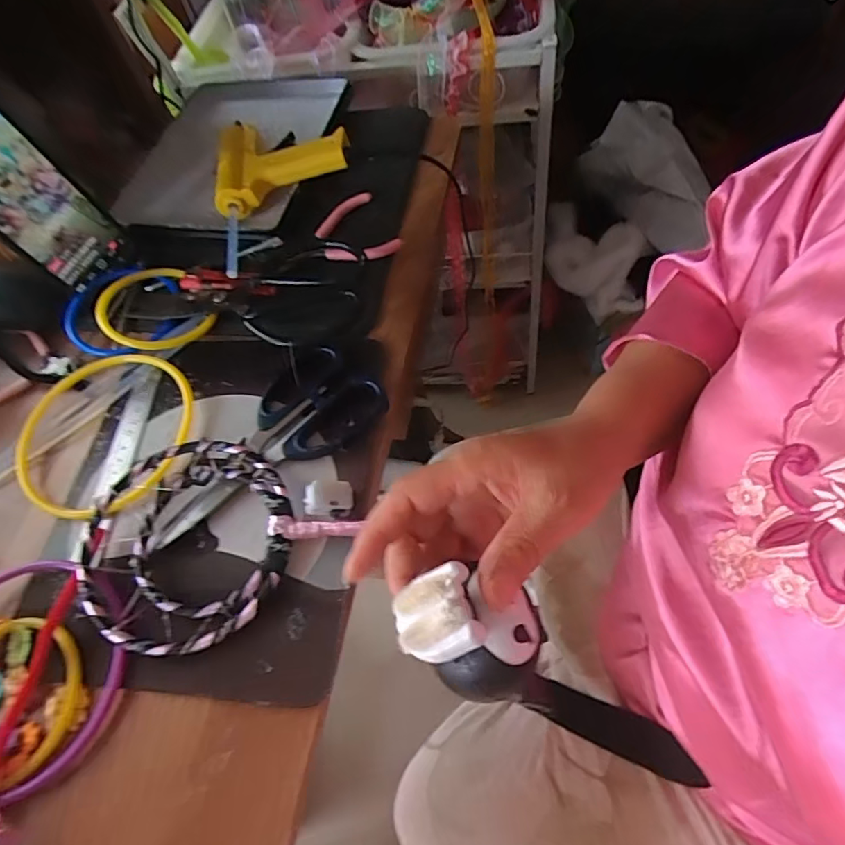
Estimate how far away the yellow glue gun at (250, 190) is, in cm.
47.1
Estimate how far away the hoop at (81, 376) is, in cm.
38.7
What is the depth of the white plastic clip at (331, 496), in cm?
32.8
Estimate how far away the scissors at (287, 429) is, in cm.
35.8
